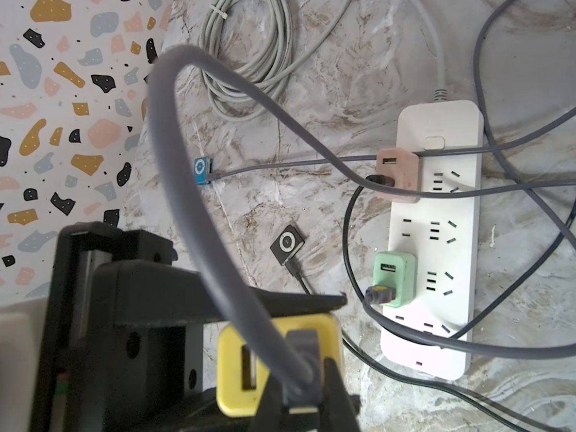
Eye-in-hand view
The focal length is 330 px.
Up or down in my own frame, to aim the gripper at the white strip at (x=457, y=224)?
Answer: Down.
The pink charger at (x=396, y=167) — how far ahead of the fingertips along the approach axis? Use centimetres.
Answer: 19.2 centimeters.
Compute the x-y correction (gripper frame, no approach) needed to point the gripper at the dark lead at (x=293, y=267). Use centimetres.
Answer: Left by 1.5 centimeters; down by 16.6 centimeters.
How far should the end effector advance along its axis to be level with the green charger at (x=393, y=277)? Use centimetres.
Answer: 14.6 centimeters.
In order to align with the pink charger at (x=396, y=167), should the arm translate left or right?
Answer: Right.
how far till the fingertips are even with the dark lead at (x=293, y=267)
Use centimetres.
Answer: 25.4 centimeters.
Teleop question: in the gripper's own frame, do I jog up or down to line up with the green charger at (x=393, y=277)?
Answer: Down.
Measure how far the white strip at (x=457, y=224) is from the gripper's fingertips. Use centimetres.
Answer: 23.4 centimeters.
